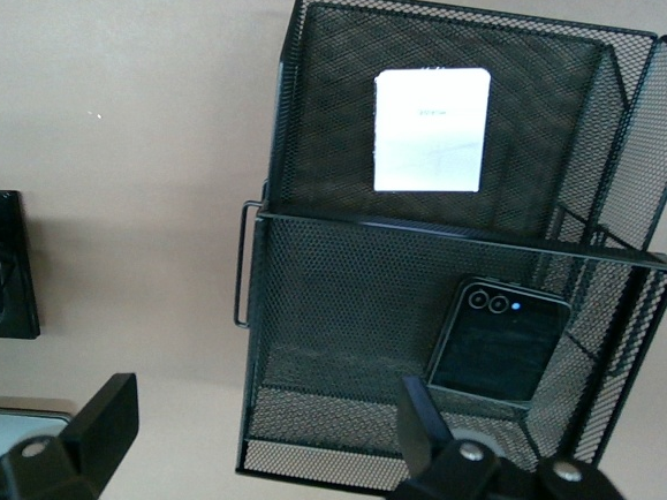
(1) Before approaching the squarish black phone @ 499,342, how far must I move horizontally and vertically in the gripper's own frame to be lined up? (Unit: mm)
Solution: right: 141 millimeters, then down: 31 millimeters
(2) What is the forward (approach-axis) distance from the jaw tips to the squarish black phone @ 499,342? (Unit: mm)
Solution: 122 millimeters
